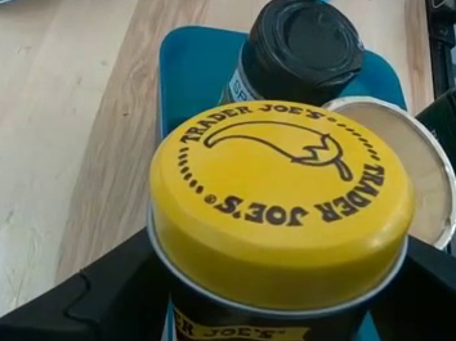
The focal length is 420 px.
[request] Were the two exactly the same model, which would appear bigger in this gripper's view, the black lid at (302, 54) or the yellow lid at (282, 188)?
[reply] The yellow lid.
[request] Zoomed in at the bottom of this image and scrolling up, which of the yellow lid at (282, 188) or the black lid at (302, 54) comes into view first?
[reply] The yellow lid.
